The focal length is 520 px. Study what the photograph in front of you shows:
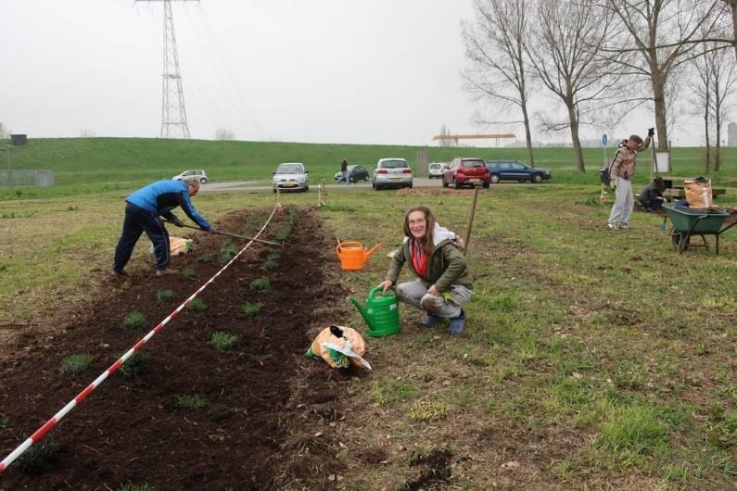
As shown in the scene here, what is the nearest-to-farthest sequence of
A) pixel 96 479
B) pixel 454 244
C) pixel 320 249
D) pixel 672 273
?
pixel 96 479 < pixel 454 244 < pixel 672 273 < pixel 320 249

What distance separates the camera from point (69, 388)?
3.79 metres

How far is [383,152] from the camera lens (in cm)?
7688

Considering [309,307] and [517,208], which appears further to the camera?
[517,208]

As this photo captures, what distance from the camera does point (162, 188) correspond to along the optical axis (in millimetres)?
7129

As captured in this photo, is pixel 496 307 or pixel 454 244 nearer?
pixel 454 244

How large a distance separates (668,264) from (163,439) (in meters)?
6.63

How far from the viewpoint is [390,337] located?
4762mm

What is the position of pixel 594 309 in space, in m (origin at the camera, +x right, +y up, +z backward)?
(2.27, -0.65, -5.27)

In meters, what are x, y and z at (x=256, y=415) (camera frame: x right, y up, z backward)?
(-0.74, -1.13, -3.48)

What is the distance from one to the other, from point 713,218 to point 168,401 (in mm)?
7263

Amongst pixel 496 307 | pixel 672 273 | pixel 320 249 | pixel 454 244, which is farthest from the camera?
pixel 320 249

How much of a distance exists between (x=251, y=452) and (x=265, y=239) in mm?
7437

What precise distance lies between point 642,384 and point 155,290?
17.9 feet

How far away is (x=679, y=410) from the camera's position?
330cm

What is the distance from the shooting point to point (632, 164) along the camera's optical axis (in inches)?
382

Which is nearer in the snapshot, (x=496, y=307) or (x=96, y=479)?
(x=96, y=479)

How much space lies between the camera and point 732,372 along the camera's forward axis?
3789 mm

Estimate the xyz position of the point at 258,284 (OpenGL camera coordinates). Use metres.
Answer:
(-1.37, -0.49, -6.49)

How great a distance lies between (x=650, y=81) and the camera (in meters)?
22.5

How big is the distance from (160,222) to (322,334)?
13.5 ft

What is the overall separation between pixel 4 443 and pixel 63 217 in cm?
1394

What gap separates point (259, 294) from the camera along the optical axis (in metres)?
6.29
